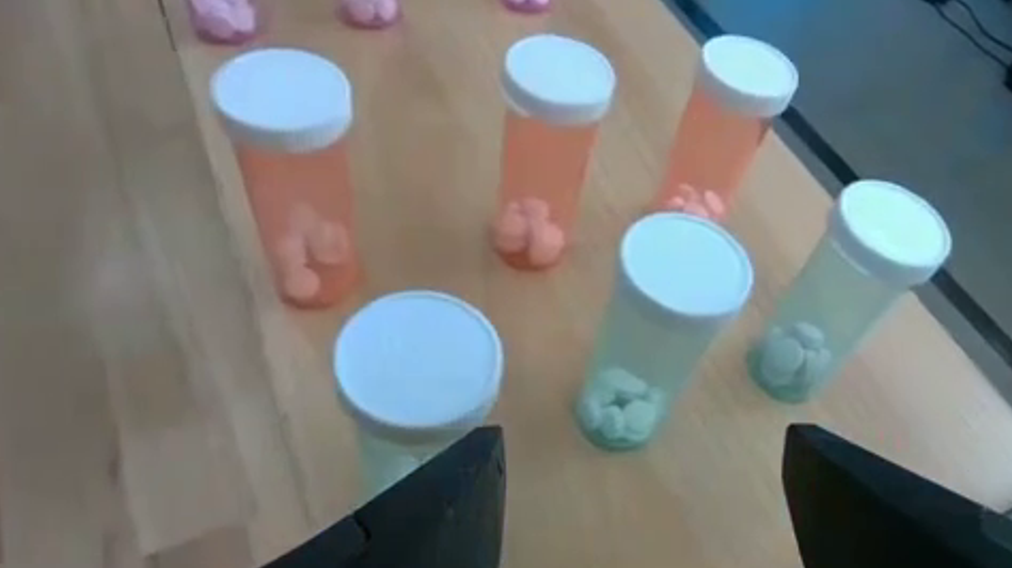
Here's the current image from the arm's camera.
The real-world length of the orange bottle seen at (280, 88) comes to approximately 6.2 cm.
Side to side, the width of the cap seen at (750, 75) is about 2.6 cm.
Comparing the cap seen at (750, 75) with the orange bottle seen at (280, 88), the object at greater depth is the cap.
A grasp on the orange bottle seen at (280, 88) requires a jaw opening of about 2.4 cm.
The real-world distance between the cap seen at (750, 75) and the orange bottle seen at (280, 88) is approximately 11.3 cm.
